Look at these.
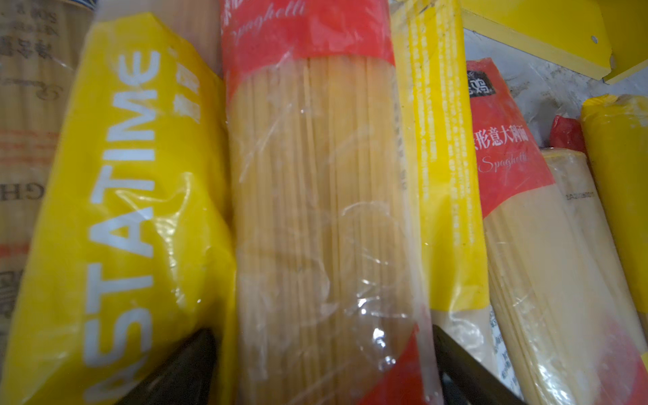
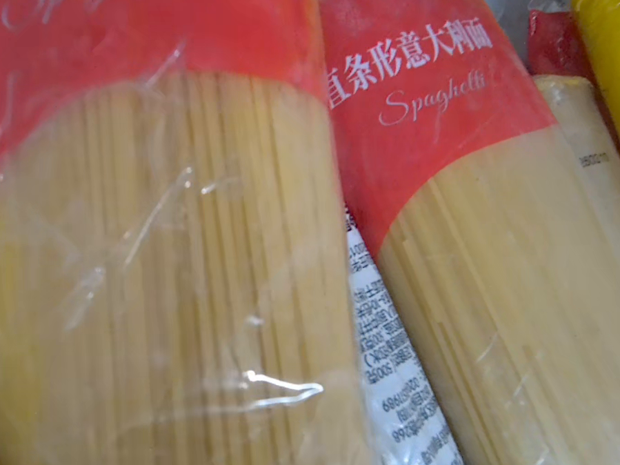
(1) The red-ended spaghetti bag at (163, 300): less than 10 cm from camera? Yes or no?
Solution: Yes.
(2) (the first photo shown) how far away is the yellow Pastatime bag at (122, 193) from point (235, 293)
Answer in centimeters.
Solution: 4.4 cm.
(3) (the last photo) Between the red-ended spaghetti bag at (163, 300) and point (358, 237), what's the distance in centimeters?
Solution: 8.3 cm.
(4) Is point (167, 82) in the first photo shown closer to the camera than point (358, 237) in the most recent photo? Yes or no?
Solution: Yes.
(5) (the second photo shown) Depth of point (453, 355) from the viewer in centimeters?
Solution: 13.9 cm.
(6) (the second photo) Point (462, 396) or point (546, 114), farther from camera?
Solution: Point (546, 114).
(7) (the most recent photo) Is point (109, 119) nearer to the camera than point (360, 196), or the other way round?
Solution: Point (109, 119).
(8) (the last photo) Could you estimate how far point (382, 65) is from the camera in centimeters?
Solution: 15.8 cm.
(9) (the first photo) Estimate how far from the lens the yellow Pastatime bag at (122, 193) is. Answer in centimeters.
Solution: 6.8 cm.
